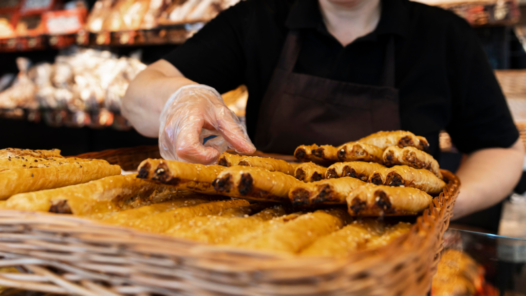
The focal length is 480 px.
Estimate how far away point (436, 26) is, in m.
0.951
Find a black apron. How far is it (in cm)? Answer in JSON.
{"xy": [322, 105], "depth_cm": 88.5}
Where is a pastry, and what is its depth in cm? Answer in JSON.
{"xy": [92, 196], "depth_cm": 51.7}
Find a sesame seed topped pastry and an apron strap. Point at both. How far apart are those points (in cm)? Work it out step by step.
Sesame seed topped pastry: pixel (254, 183), depth ≈ 51.1 cm
Apron strap: pixel (389, 65), depth ≈ 89.6 cm
Gap in the image plane ≈ 31.1 cm
Depth gap = 89.6 − 51.1 = 38.5 cm
Straight-line distance = √(gap in the image plane² + depth gap²) = √(31.1² + 38.5²) = 49.5 cm
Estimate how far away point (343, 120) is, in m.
0.873
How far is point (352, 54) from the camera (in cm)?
91.7
